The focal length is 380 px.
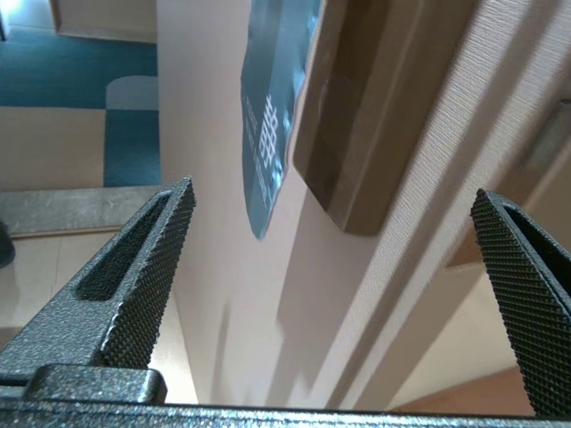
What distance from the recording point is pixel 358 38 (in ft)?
0.502

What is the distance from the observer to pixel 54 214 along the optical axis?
4.541 feet

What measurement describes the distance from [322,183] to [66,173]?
1650mm

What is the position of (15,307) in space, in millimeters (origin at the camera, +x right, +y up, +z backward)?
(-762, -265, -1092)

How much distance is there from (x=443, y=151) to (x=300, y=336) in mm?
189

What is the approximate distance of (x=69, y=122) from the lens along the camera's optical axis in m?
1.862

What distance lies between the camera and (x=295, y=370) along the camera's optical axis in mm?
300

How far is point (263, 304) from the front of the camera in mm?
359

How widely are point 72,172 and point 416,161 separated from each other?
1.701m

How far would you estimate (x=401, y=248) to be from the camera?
16.8 centimetres

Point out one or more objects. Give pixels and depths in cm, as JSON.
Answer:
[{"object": "sign", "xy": [267, 119], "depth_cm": 15.0}, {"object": "plate", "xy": [356, 137], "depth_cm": 16.4}]

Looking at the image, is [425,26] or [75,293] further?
[425,26]

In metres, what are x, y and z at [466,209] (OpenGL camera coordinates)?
(0.073, 0.002, -0.151)

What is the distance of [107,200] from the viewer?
1.457 m

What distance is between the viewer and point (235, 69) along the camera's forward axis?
14.30 inches

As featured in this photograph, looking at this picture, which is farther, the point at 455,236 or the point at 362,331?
the point at 362,331

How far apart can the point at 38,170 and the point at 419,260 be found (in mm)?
1772

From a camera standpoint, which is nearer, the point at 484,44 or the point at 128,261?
the point at 128,261
